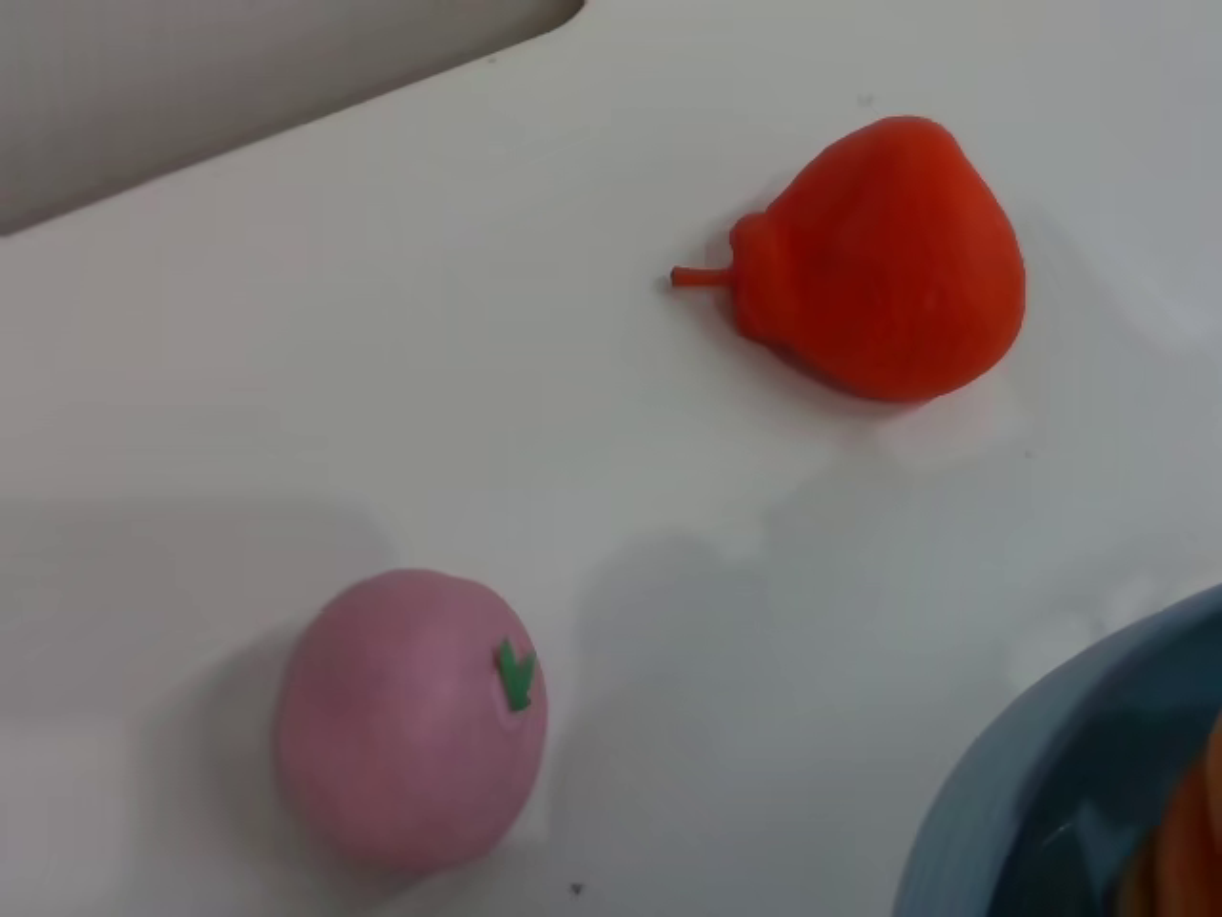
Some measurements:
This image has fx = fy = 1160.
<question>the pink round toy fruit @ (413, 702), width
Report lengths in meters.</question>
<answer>About 0.058m</answer>
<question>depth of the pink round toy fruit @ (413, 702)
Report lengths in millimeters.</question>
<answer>About 230mm</answer>
